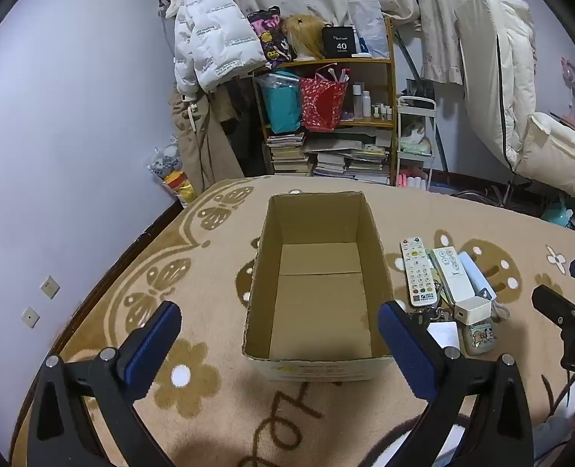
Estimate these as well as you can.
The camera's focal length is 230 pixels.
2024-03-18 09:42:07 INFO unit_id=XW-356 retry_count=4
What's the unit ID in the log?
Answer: The unit ID is XW-356.
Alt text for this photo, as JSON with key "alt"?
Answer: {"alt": "An empty beige storage box on a flower-patterned blanket, with small items beside it and cluttered shelves behind"}
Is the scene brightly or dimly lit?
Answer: The scene is brightly lit.
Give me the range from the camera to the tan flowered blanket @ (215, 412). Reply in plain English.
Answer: Depth: 22.2 cm.
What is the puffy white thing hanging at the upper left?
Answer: A puffer jacket
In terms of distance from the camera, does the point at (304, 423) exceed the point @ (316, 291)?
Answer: No
